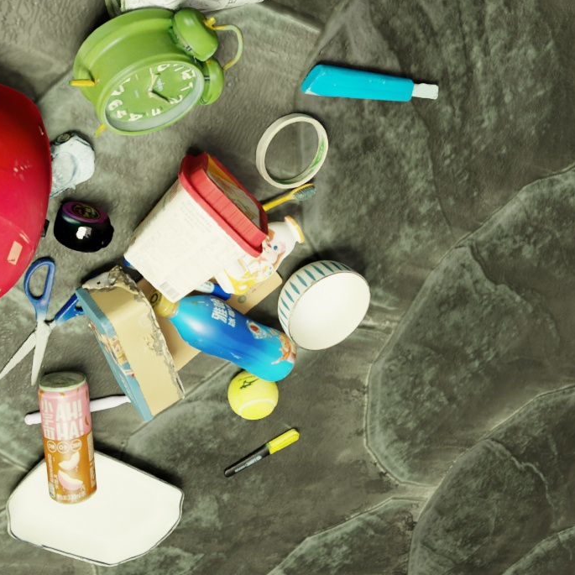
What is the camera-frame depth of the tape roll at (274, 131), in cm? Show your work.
Edges: (290, 113), (290, 189)
Real size parallel to the image plane: about 8.5 cm
Size in pixels = 189 - 113 = 76 px
Focal length: about 770 px
Depth = focal length * real size / size in pixels = 770 * 8.5 / 76 = 86.1 cm
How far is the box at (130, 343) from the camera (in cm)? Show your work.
Edges: (100, 274), (164, 410)
Real size parallel to the image plane: about 16.9 cm
Size in pixels = sqrt((164 - 100)^2 + (410 - 274)^2) = 150 px
Depth = focal length * real size / size in pixels = 770 * 16.9 / 150 = 86.8 cm
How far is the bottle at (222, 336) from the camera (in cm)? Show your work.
Edges: (151, 296), (293, 366)
Real size parallel to the image plane: about 18.9 cm
Size in pixels = sqrt((293 - 151)^2 + (366 - 296)^2) = 158 px
Depth = focal length * real size / size in pixels = 770 * 18.9 / 158 = 92.1 cm
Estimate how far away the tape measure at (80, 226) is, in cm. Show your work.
Edges: (53, 228), (113, 228)
Real size parallel to the image plane: about 6.1 cm
Size in pixels = 113 - 53 = 60 px
Depth = focal length * real size / size in pixels = 770 * 6.1 / 60 = 78.3 cm
